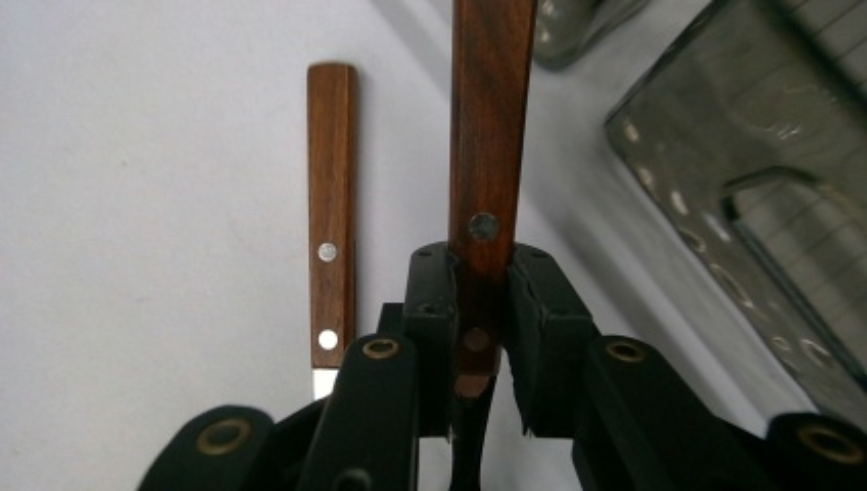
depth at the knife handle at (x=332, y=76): 6 inches
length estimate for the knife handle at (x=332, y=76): 4 inches
